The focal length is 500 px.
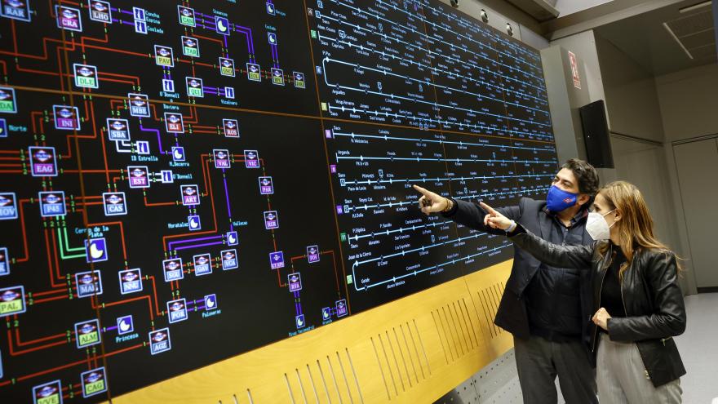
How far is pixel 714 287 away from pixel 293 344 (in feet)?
29.5

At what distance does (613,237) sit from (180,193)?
201cm

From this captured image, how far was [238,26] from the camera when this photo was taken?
2.11m

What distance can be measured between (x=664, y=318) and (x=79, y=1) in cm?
259

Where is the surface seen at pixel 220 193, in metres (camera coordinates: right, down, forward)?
(-0.53, -0.03, 1.92)

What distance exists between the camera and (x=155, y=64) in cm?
179

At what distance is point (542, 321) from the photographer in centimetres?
286

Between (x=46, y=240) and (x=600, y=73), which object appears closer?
(x=46, y=240)

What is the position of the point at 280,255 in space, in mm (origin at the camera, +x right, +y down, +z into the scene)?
(-332, 227, 2104)

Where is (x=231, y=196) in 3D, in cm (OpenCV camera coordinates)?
(-50, -2, 195)

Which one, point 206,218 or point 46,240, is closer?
point 46,240

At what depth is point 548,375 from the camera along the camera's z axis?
2.88 metres

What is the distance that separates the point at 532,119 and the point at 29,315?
14.1ft

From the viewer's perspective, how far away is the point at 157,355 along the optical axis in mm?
1634

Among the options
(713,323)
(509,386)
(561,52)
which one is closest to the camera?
(509,386)

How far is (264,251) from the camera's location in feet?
6.70

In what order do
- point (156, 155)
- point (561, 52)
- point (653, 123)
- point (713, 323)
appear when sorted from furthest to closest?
1. point (653, 123)
2. point (713, 323)
3. point (561, 52)
4. point (156, 155)

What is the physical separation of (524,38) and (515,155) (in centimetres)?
181

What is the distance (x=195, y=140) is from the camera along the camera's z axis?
1861mm

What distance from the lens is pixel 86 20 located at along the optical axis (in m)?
1.62

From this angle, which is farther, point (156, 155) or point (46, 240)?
point (156, 155)

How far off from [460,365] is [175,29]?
2.40 m

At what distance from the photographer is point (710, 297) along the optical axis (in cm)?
800
